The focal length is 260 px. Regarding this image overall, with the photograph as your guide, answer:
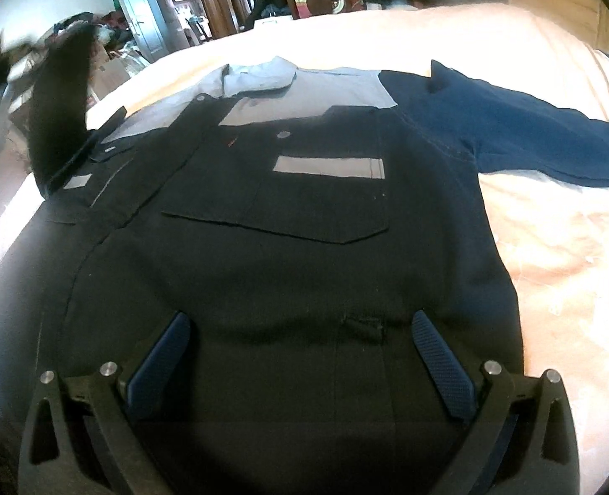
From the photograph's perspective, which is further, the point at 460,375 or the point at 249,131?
the point at 249,131

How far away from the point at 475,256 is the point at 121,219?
9.41 inches

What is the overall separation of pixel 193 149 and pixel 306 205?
0.133m

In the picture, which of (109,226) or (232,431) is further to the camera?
(109,226)

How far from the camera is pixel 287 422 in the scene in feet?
0.271

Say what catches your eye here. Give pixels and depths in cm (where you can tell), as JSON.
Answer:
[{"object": "peach sheet", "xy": [553, 248]}, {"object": "pocket", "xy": [285, 215], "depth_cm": 14.5}, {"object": "small dark navy shirt", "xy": [285, 236], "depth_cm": 13.7}, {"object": "sleeve", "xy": [524, 131]}, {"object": "pale grey panel", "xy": [302, 93]}]

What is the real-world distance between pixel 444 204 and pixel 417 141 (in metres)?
0.064

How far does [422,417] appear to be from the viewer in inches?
2.97

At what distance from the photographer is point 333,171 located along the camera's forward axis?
0.533ft

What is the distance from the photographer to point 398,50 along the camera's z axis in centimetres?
34.5

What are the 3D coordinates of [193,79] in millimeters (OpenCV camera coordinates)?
(-227, -351, 417)

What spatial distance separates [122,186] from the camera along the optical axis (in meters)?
0.190

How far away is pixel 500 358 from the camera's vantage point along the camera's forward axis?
8.3cm

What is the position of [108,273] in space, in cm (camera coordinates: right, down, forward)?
(-12.8, 1.7, 13.3)

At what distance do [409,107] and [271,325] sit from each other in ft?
0.733

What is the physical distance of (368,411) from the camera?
8.2 cm

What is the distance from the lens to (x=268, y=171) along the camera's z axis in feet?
0.557

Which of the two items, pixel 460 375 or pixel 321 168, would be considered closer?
pixel 460 375
